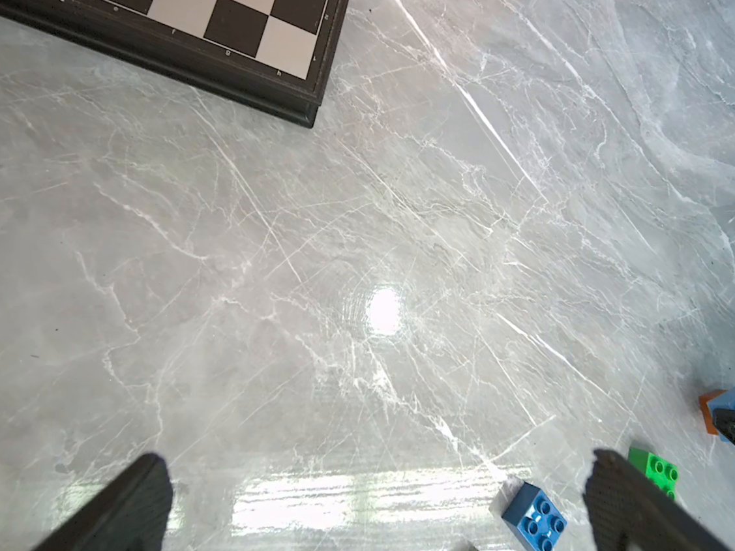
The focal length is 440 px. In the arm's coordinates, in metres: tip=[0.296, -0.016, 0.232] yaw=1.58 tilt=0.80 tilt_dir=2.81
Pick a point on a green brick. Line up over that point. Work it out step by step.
Green brick: pixel (666, 469)
Where the gripper would land: (276, 397)
Error right in the picture ~ 0.315 m
Error up in the picture ~ -0.062 m
Picture right, in the arm's axes = (cos(yaw), sin(yaw)) = (cos(1.58), sin(1.58)) = (-0.009, 1.000)
Picture up, in the arm's axes = (-sin(yaw), cos(yaw)) = (-1.000, -0.009)
Move = error right * picture right + error up * picture up = 0.315 * (-0.009, 1.000) + (-0.062) * (-1.000, -0.009) = (0.059, 0.316) m
Goal = tip + move = (0.296, -0.016) + (0.059, 0.316) = (0.355, 0.300) m
Distance to move = sqrt(0.059**2 + 0.316**2) = 0.321 m
Lined up before moving (within 0.02 m)? 0.321 >= 0.02, so no
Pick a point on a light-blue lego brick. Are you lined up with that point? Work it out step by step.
Light-blue lego brick: pixel (536, 521)
Where the gripper would land: (276, 397)
Error right in the picture ~ 0.185 m
Error up in the picture ~ -0.084 m
Picture right, in the arm's axes = (cos(yaw), sin(yaw)) = (cos(1.58), sin(1.58)) = (-0.009, 1.000)
Picture up, in the arm's axes = (-sin(yaw), cos(yaw)) = (-1.000, -0.009)
Move = error right * picture right + error up * picture up = 0.185 * (-0.009, 1.000) + (-0.084) * (-1.000, -0.009) = (0.082, 0.186) m
Goal = tip + move = (0.296, -0.016) + (0.082, 0.186) = (0.378, 0.170) m
Distance to move = sqrt(0.082**2 + 0.186**2) = 0.203 m
Lined up (within 0.02 m)? 0.203 >= 0.02, so no
